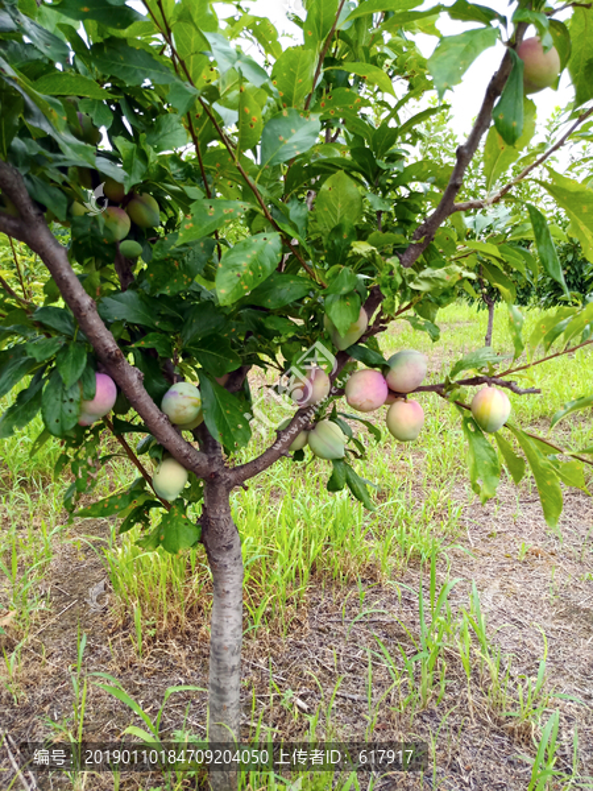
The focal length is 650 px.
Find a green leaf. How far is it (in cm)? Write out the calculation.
Position in the image: (542, 477)
Endpoints: (508, 423), (556, 525)
Size in pixels = √((556 − 508)² + (525 − 423)²) = 113 px
True size ≈ 12.6 cm
Depth = focal length × true size ÷ size in pixels = 650 × 12.6 ÷ 113 = 72.5 cm
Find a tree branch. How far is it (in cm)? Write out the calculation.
Position in the image: (463, 160)
Endpoints: (410, 265), (526, 25)
Size in pixels = √((526 − 410)² + (265 − 25)²) = 267 px
True size ≈ 24.4 cm
Depth = focal length × true size ÷ size in pixels = 650 × 24.4 ÷ 267 = 59.4 cm
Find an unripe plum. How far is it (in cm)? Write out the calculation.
Position in the image: (538, 65)
Endpoints: (533, 37), (542, 90)
Size in pixels = √((542 − 533)² + (90 − 37)²) = 54 px
True size ≈ 4.4 cm
Depth = focal length × true size ÷ size in pixels = 650 × 4.4 ÷ 54 = 53.0 cm
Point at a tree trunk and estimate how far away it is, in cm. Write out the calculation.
Position in the image: (223, 624)
Endpoints: (218, 481), (225, 790)
Size in pixels = √((225 − 218)² + (790 − 481)²) = 309 px
True size ≈ 44.9 cm
Depth = focal length × true size ÷ size in pixels = 650 × 44.9 ÷ 309 = 94.4 cm
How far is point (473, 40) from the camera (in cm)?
48.0
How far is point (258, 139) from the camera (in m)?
0.632
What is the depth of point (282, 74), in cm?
62.5
